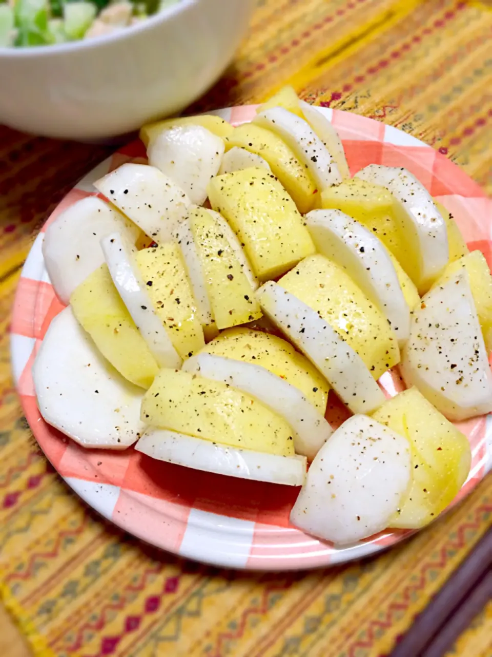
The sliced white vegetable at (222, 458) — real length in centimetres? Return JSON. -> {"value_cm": 5.8}
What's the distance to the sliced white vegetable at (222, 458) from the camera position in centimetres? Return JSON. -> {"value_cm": 26.0}
